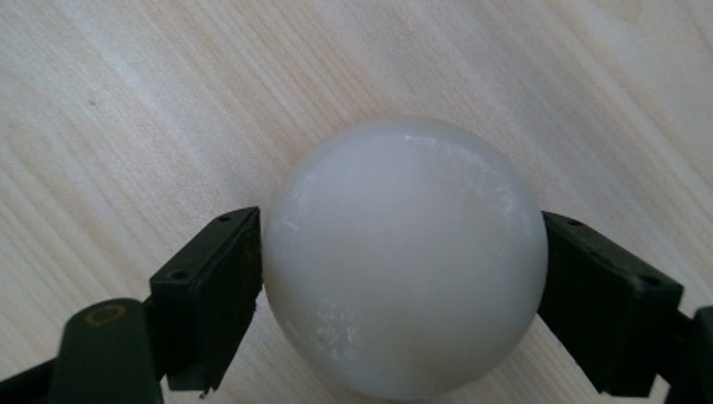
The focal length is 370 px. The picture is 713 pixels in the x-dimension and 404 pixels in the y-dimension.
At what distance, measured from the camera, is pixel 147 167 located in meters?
0.11

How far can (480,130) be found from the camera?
0.11 metres

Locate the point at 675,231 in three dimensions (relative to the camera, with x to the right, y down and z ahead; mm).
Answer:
(101, 9, 114)

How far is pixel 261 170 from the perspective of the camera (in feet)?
0.36

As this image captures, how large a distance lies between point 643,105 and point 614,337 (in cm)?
8.1

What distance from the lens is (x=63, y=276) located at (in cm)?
11.2

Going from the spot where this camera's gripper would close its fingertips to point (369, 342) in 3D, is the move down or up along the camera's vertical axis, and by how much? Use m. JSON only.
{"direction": "down", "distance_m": 0.024}

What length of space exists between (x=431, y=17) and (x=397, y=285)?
3.09 inches

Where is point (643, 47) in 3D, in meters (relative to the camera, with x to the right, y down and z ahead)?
(0.086, -0.046, 0.109)

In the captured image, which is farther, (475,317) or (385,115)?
(385,115)

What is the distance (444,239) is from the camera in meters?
0.08

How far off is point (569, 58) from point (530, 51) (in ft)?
0.04

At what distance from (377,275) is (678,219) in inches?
4.08

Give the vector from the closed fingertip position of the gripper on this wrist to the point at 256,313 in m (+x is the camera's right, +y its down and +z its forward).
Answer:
(-0.040, 0.029, 0.002)

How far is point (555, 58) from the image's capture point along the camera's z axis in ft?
0.36

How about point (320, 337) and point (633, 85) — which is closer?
point (320, 337)

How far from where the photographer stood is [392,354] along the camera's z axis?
0.264 feet

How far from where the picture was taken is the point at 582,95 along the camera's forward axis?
0.361ft

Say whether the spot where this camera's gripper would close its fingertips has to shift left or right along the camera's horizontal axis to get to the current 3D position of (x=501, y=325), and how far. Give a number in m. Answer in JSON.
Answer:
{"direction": "right", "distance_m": 0.024}

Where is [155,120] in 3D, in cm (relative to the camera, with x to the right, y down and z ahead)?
(-6.0, -2.4, 10.8)

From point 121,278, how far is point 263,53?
8.1 cm

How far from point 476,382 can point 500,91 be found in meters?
0.09

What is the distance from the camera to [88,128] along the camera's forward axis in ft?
0.35

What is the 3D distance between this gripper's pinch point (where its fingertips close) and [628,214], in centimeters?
7.6
